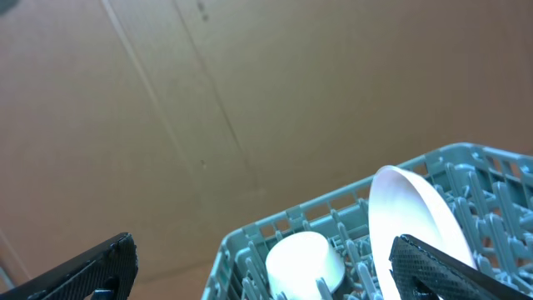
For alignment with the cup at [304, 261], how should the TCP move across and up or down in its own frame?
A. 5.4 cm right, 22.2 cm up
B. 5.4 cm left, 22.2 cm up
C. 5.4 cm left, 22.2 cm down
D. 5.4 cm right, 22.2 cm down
D.
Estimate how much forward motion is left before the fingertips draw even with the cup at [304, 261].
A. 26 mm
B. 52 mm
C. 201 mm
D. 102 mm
C.
